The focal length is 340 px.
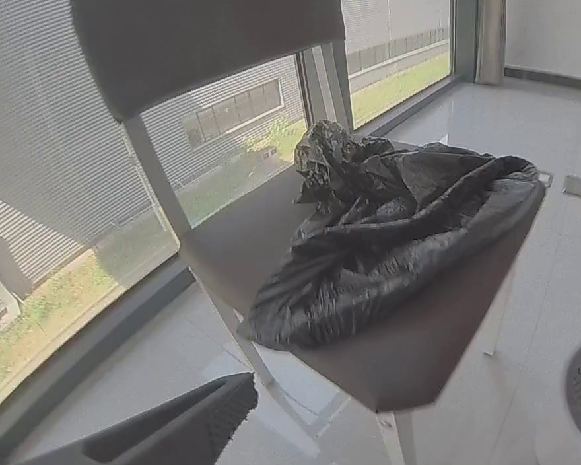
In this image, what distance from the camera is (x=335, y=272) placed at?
329 mm

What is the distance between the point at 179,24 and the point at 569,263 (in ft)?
3.362

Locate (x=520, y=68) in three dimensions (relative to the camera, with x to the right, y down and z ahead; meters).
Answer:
(1.598, -1.209, 1.916)

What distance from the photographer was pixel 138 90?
0.373 metres

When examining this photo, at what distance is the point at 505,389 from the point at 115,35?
843 mm

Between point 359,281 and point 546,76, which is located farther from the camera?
point 546,76

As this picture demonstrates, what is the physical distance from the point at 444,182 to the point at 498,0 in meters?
2.177

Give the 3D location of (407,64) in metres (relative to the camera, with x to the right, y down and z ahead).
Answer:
(0.593, -0.916, 1.644)

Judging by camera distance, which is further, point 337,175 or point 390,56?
point 390,56

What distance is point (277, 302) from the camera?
31.8cm

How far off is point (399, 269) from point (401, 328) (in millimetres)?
58

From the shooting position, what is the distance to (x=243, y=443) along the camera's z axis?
65.4 centimetres

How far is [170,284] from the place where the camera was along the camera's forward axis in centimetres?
101.9

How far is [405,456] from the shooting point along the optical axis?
356mm

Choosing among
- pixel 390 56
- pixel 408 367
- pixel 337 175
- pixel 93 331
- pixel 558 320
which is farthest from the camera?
pixel 390 56

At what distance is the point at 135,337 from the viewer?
94.5cm

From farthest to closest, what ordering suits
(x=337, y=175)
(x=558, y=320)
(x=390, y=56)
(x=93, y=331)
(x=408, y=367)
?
(x=390, y=56)
(x=93, y=331)
(x=558, y=320)
(x=337, y=175)
(x=408, y=367)

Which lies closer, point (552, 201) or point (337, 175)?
point (337, 175)

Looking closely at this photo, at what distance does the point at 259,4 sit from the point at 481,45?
6.890 ft

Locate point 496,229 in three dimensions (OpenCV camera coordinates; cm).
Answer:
(21.4, -0.1, 31.7)

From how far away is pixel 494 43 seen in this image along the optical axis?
5.747 ft

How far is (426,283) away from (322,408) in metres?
0.486

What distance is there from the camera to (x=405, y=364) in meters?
0.255
